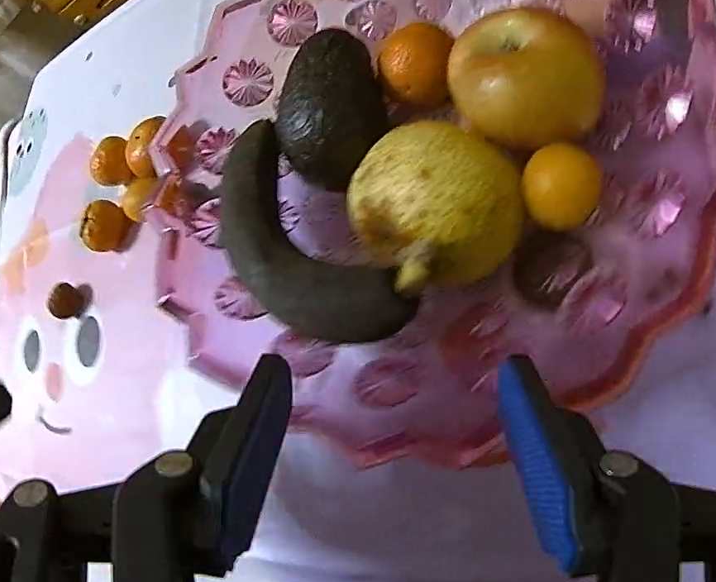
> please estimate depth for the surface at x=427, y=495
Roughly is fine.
9 inches
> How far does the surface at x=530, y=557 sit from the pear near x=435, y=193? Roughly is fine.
7 inches
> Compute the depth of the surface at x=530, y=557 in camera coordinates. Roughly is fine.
8 inches
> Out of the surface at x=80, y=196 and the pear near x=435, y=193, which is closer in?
the pear near x=435, y=193
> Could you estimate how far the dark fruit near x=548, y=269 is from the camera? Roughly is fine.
8 inches
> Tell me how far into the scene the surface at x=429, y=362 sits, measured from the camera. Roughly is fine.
8 inches
